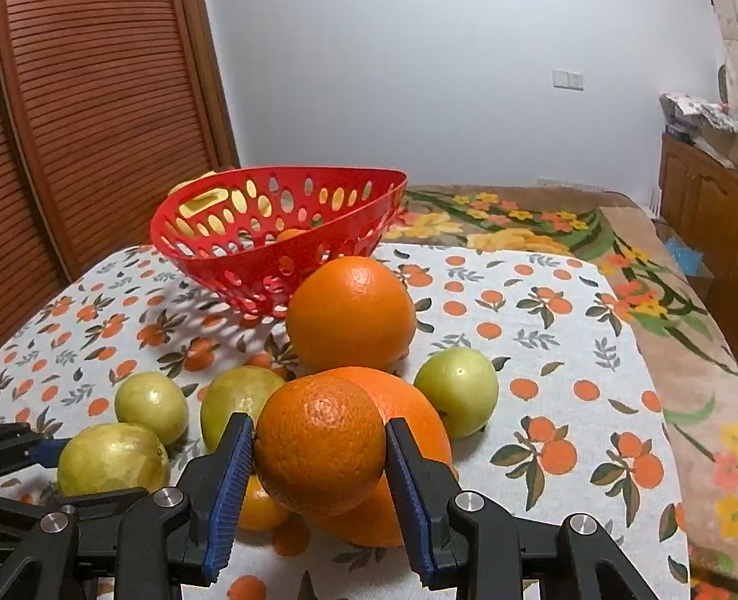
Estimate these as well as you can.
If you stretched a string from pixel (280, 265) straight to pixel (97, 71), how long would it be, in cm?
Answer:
Approximately 101.7 centimetres.
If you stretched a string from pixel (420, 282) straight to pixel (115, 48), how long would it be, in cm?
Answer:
Approximately 111.4 centimetres.
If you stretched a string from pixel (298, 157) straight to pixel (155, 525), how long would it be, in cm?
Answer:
Approximately 244.4 centimetres.
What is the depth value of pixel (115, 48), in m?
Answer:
Around 0.780 metres.
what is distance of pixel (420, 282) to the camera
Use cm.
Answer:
It's 38.4 centimetres away.
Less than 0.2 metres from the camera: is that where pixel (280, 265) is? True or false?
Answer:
false
